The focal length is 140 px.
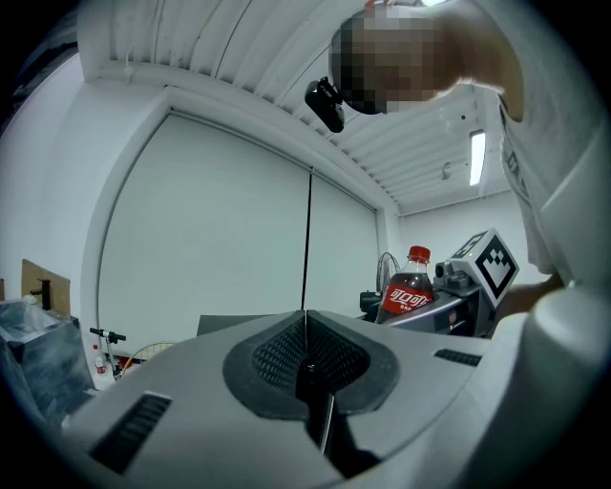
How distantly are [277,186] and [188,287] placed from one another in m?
1.19

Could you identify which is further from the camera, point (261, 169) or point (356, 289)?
point (356, 289)

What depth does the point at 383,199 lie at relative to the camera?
8.168 feet

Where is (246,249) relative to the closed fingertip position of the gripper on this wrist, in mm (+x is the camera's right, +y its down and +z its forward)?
(-515, -4, 1050)

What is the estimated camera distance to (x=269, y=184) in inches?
53.03

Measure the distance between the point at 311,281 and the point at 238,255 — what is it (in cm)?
80.1

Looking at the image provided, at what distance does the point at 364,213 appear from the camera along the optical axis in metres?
2.37

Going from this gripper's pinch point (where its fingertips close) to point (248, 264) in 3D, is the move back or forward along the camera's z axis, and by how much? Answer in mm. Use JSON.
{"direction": "forward", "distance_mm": 1047}

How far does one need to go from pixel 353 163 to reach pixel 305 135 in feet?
2.84

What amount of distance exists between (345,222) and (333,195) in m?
0.41

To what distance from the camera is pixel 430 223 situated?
8.244 feet

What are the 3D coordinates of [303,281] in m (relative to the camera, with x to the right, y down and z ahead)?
(-0.042, 0.389, 1.468)

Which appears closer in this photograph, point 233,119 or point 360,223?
point 233,119

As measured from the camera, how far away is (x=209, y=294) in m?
0.94

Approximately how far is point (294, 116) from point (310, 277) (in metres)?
1.78

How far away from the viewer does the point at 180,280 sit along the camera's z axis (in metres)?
0.83

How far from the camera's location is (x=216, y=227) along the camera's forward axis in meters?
1.02

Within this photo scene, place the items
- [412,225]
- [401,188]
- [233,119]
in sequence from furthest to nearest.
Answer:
[412,225]
[401,188]
[233,119]

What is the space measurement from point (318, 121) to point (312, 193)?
2.776 feet

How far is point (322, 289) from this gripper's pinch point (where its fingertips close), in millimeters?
1573

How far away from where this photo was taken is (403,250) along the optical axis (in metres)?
2.88

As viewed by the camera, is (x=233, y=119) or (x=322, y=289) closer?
(x=233, y=119)

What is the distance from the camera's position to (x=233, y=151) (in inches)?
44.73

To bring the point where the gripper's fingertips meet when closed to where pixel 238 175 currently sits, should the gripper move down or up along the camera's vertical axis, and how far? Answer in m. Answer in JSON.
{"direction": "up", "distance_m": 0.674}

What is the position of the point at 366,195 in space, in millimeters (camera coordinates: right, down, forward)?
(982, -811, 2241)

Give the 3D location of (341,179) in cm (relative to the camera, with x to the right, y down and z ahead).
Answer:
(47.7, -90.7, 188.9)

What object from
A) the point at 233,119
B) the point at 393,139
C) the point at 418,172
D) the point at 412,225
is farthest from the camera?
the point at 412,225
